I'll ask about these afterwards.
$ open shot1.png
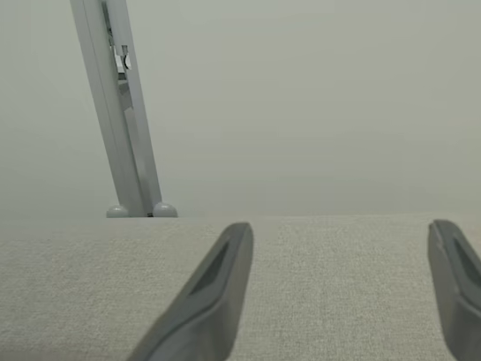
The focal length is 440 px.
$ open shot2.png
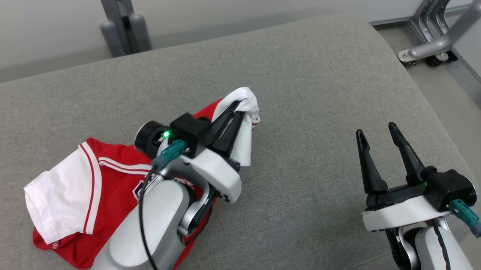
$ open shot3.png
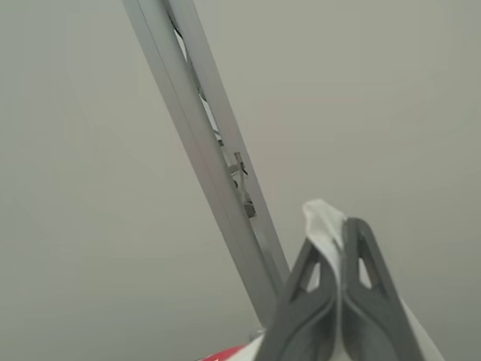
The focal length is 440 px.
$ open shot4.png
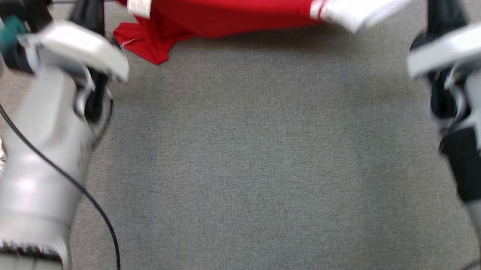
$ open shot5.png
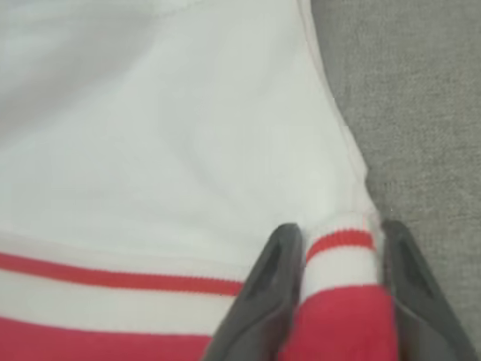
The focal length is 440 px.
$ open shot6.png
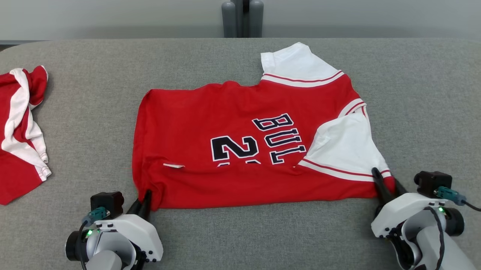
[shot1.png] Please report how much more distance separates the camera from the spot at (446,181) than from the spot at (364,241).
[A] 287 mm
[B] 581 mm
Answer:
[A] 287 mm
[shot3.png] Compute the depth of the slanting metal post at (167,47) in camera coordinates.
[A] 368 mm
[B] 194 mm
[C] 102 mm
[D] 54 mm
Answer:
[A] 368 mm
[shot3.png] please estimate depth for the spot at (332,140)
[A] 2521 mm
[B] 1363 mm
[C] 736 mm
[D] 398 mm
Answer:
[D] 398 mm
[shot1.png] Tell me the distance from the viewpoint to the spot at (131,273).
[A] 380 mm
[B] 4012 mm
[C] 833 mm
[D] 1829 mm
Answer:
[A] 380 mm
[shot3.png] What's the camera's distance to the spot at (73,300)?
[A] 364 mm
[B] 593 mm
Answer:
[B] 593 mm
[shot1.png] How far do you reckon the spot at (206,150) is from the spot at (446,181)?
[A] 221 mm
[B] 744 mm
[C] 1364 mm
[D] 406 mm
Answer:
[D] 406 mm
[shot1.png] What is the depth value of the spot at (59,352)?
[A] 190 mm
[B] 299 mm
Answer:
[B] 299 mm
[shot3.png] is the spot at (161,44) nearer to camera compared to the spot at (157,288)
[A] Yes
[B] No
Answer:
[A] Yes
